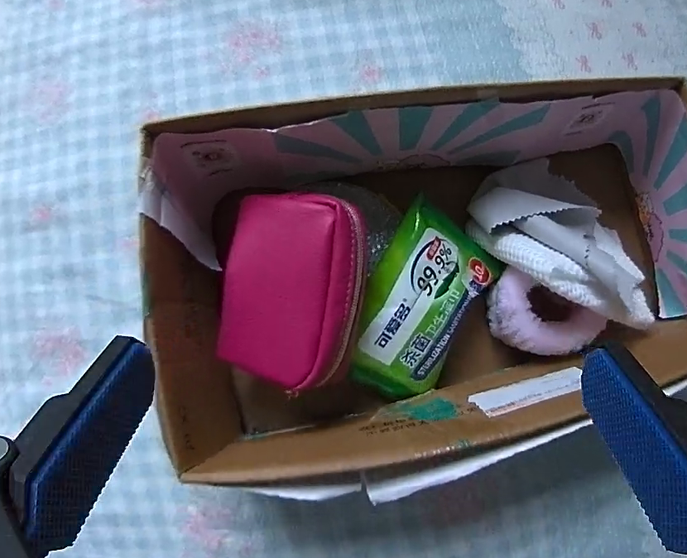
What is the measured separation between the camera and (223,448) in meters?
0.261

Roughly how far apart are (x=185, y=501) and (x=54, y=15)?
1.314 feet

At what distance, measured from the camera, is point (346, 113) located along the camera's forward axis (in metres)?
0.244

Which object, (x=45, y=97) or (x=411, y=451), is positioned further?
(x=45, y=97)

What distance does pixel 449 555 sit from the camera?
0.988ft

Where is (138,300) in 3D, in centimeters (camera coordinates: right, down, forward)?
(-13.6, 1.8, 32.3)

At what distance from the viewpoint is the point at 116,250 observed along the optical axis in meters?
0.327

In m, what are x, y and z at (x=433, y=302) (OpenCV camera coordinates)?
(0.050, 0.014, 0.286)

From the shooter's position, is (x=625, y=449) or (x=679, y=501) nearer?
(x=679, y=501)

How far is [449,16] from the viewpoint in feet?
1.148

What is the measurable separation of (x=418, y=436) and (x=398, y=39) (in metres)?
0.277

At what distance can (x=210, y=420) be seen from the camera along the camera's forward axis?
25.6 cm

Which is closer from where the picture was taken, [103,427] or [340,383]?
[103,427]

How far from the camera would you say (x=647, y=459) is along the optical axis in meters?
0.077

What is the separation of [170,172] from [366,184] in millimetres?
128

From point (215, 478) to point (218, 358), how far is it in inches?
3.54

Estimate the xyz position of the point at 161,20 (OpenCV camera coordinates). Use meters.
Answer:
(-0.148, -0.199, 0.349)

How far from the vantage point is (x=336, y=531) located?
30.4 cm

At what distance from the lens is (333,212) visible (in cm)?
25.6

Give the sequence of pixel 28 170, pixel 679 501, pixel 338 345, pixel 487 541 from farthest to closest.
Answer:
pixel 28 170 → pixel 487 541 → pixel 338 345 → pixel 679 501

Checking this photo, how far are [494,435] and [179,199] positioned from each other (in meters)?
0.199

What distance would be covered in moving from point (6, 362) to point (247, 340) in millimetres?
210

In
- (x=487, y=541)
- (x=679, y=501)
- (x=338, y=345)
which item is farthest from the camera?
(x=487, y=541)
